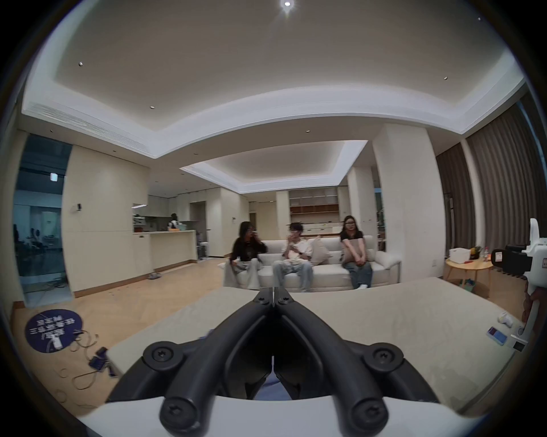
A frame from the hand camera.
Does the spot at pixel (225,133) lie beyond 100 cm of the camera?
Yes
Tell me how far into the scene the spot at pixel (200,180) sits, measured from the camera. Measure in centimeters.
426.8 cm from the camera.
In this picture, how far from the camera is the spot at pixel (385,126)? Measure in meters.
Looks like 1.681 m.
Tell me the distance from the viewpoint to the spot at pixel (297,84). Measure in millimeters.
The spot at pixel (297,84) sits about 1524 mm away.
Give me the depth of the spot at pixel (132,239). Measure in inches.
The camera is 89.8 in from the spot at pixel (132,239).
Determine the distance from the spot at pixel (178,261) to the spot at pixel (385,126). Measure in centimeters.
About 517.5 cm.
